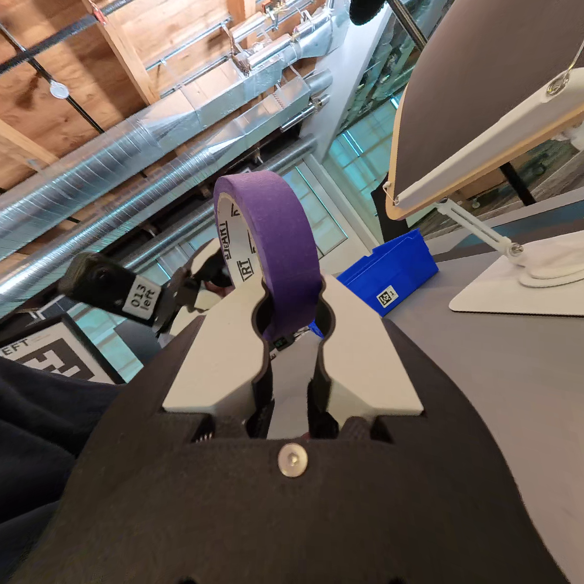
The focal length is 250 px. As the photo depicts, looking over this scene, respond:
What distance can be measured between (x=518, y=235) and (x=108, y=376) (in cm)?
110.6

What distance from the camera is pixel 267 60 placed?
2655 millimetres

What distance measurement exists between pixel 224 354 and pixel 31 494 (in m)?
0.331

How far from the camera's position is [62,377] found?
1.173ft

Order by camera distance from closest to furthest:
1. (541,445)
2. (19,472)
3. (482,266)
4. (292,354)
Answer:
(541,445)
(19,472)
(482,266)
(292,354)

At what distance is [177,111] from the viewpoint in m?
2.515

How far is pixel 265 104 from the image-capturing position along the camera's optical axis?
3381 mm

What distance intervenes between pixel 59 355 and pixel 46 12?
2.678m

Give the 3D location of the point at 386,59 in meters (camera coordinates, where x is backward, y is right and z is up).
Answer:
(-3.830, 1.481, 3.640)

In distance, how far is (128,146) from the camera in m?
2.436

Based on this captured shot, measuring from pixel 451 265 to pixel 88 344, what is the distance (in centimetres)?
104.1

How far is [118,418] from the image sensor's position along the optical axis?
60mm

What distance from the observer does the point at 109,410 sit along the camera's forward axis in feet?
0.207

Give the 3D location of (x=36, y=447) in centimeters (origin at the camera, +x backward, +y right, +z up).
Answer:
(-26.7, -27.9, -17.0)

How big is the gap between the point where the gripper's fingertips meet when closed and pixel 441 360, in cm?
23.7

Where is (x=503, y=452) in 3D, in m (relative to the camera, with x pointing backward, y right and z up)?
(-0.167, 0.144, -0.109)

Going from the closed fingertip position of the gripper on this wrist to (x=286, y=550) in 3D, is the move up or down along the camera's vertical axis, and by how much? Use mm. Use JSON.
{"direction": "down", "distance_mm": 56}

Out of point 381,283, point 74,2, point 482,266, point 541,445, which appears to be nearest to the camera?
point 541,445

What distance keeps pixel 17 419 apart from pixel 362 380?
1.359 feet

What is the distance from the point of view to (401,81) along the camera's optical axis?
4890mm

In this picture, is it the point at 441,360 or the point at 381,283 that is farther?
the point at 381,283

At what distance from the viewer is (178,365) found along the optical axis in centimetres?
7.4

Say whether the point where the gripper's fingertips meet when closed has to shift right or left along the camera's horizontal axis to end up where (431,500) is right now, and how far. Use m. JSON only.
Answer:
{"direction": "right", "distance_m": 0.025}

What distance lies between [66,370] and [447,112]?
1052 millimetres

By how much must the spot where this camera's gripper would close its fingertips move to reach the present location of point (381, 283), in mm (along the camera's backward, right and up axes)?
(-347, 182, 3)

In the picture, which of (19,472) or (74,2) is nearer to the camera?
(19,472)

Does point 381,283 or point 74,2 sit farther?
point 74,2
